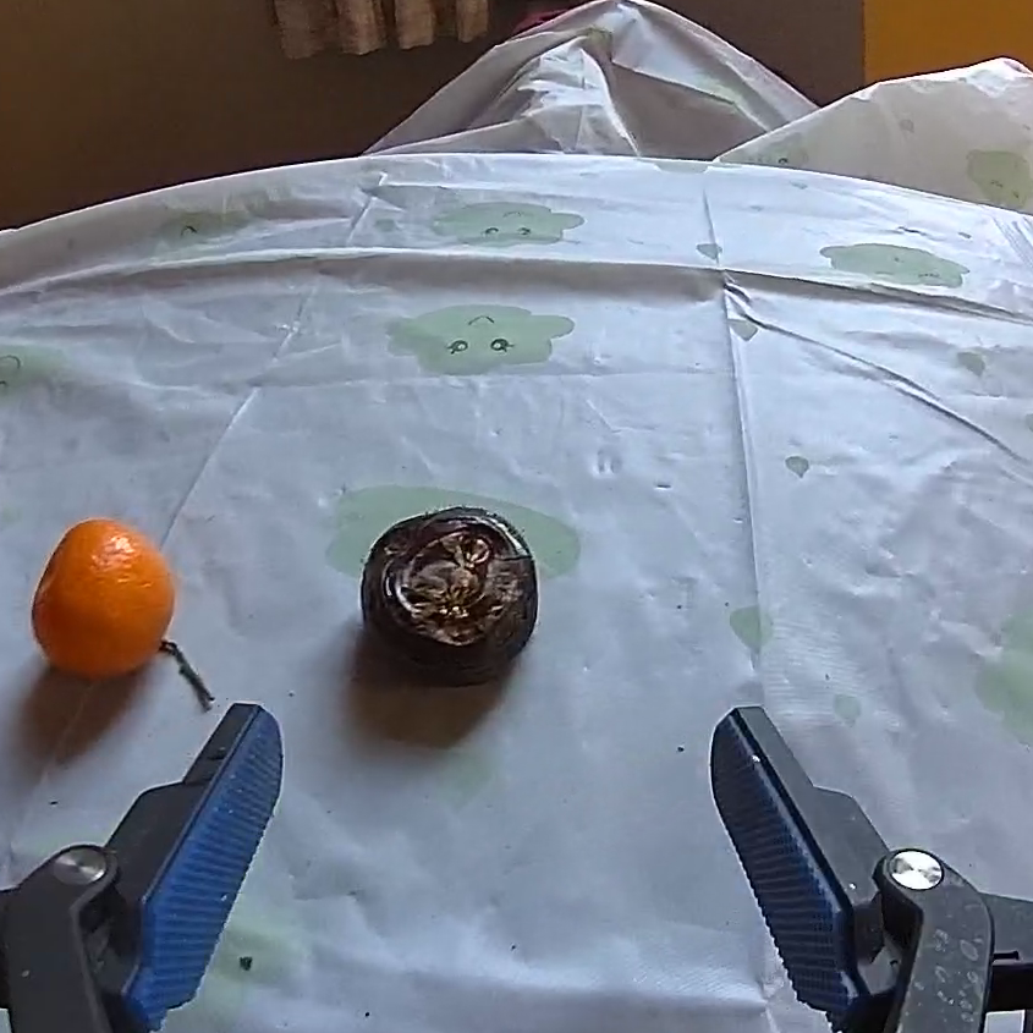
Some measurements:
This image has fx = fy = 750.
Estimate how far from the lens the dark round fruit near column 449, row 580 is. 164mm.
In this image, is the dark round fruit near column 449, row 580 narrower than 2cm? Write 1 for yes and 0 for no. 0
